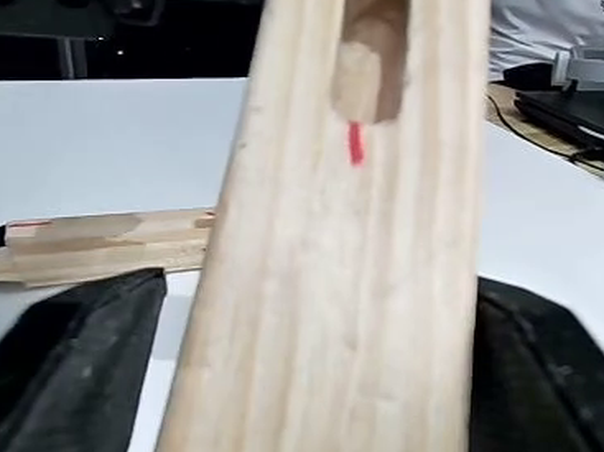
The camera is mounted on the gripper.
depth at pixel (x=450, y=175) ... 0.081 m
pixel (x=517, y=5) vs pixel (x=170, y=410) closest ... pixel (x=170, y=410)
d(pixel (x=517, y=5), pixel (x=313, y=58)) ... 1.225 m
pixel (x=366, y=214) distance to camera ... 0.079 m
